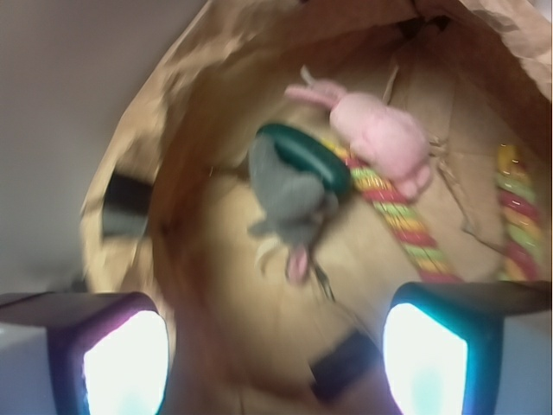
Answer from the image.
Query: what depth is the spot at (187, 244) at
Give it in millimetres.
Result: About 195 millimetres
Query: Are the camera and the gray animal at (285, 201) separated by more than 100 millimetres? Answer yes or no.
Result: Yes
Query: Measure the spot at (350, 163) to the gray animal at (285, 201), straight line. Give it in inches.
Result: About 2 inches
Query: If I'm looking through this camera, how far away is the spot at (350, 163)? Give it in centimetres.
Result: About 16 centimetres
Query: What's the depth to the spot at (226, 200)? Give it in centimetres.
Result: About 19 centimetres
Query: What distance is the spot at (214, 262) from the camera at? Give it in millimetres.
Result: About 192 millimetres
